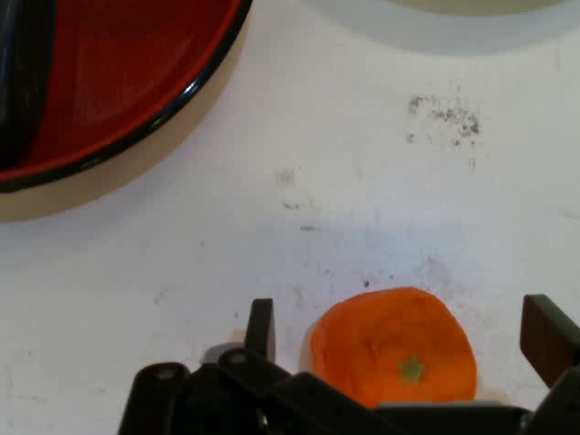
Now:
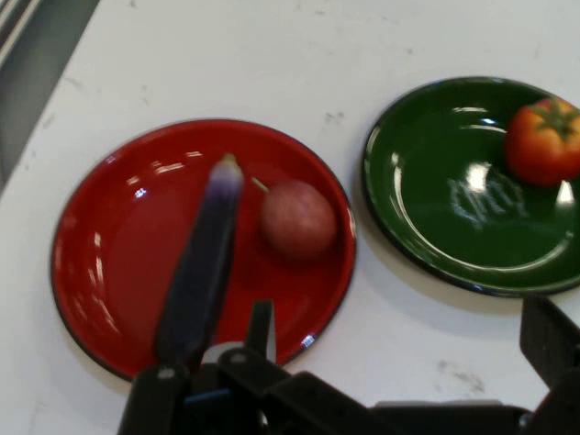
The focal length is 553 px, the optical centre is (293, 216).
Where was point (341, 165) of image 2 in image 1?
out of view
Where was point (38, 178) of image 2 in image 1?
out of view
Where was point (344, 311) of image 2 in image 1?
[259, 42]
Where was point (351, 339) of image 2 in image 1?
[273, 84]
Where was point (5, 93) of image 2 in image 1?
out of view
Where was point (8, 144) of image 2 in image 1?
out of view
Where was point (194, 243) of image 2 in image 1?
out of view
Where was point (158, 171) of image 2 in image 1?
out of view
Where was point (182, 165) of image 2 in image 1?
out of view
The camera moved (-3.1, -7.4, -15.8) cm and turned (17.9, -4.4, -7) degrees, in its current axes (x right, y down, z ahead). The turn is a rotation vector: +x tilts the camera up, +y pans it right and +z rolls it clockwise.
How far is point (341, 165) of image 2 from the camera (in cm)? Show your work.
Match in image 1: out of view, so can't triangulate
Depth by eye ≈ 51.8 cm
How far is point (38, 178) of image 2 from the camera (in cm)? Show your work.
Match in image 1: out of view, so can't triangulate
Depth by eye ≈ 52.1 cm
